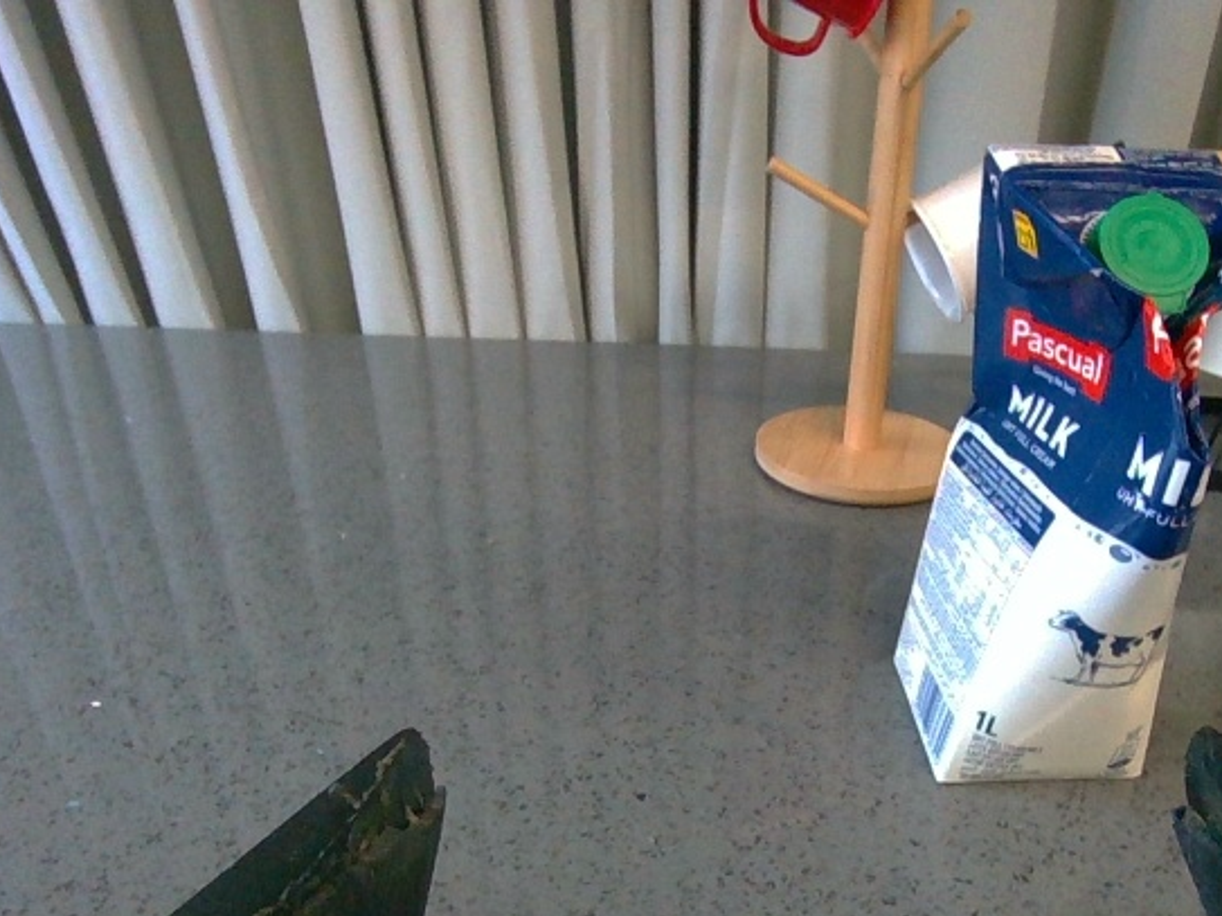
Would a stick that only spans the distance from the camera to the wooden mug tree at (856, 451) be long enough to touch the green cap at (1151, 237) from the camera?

yes

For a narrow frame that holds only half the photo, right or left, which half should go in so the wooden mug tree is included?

right

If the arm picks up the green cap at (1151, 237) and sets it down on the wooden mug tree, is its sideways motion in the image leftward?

yes

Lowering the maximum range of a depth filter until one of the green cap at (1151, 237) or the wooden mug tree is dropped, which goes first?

the wooden mug tree

